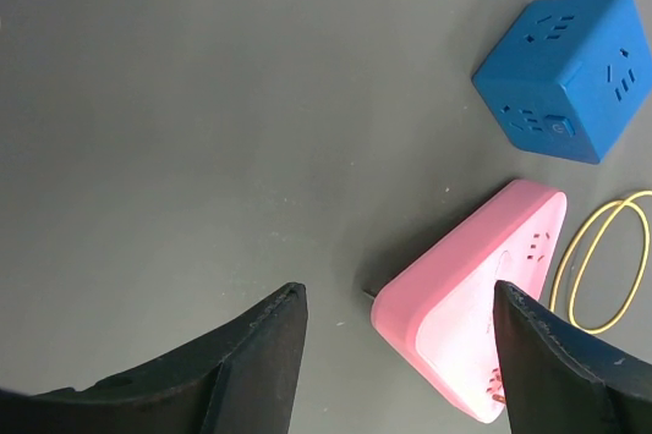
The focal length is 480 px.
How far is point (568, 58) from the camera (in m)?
0.211
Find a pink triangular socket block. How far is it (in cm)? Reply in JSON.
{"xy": [433, 311], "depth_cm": 21.6}
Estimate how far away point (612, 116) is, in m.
0.232
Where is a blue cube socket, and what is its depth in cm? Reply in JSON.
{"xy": [569, 75], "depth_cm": 20.8}
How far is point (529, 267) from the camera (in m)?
0.270
